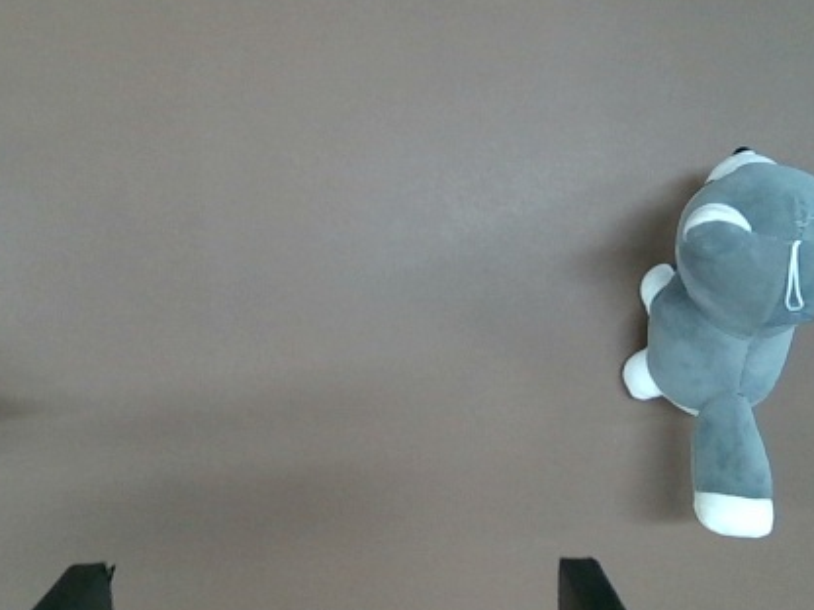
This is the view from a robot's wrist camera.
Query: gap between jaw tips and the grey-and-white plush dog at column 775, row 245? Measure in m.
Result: roughly 0.418 m
